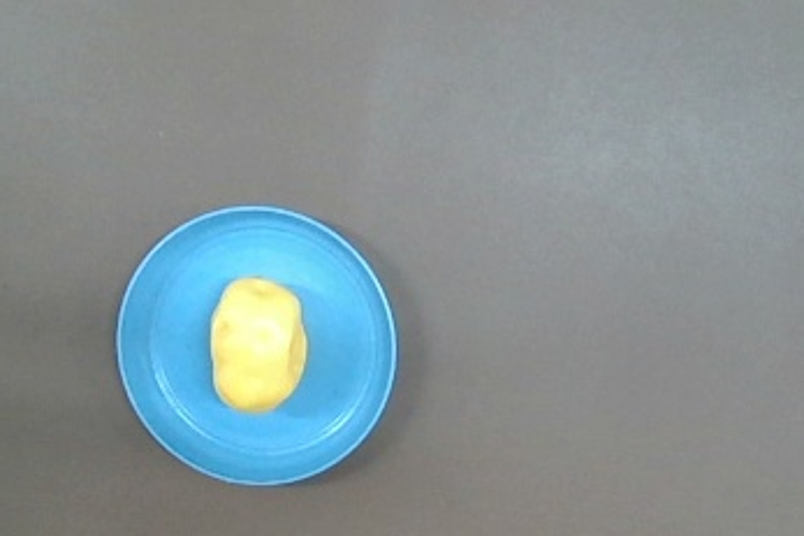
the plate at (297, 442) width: 199 mm.
